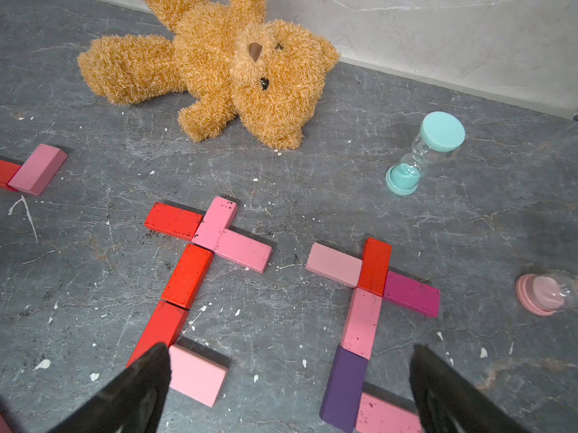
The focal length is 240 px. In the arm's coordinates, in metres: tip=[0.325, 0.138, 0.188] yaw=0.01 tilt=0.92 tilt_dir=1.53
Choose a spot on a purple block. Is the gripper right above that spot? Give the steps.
Purple block: pixel (339, 406)
Going straight down, the gripper lands at: (284, 348)
Offset right in the picture ≈ 0.052 m
Offset up in the picture ≈ -0.045 m
Picture right, in the arm's axes = (cos(yaw), sin(yaw)) = (cos(0.01), sin(0.01)) = (1.000, 0.010)
Picture up, in the arm's axes = (-sin(yaw), cos(yaw)) = (-0.010, 1.000)
Move = offset right × picture right + offset up × picture up = 0.052 × (1.000, 0.010) + (-0.045) × (-0.010, 1.000) = (0.052, -0.044) m
Target = tip + move = (0.325, 0.138) + (0.052, -0.044) = (0.377, 0.094) m
Length of the move = √(0.052² + (-0.044)²) = 0.068 m
Lined up (within 0.02 m)? 0.068 ≥ 0.02, so no
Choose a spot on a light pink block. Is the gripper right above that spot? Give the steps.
Light pink block: pixel (199, 376)
Going straight down, the gripper lands at: (284, 348)
Offset right in the picture ≈ -0.080 m
Offset up in the picture ≈ -0.022 m
Picture right, in the arm's axes = (cos(yaw), sin(yaw)) = (cos(0.01), sin(0.01)) = (1.000, 0.010)
Picture up, in the arm's axes = (-sin(yaw), cos(yaw)) = (-0.010, 1.000)
Move = offset right × picture right + offset up × picture up = -0.080 × (1.000, 0.010) + (-0.022) × (-0.010, 1.000) = (-0.080, -0.023) m
Target = tip + move = (0.325, 0.138) + (-0.080, -0.023) = (0.245, 0.115) m
Length of the move = √((-0.080)² + (-0.023)²) = 0.083 m
Lined up (within 0.02 m)? 0.083 ≥ 0.02, so no
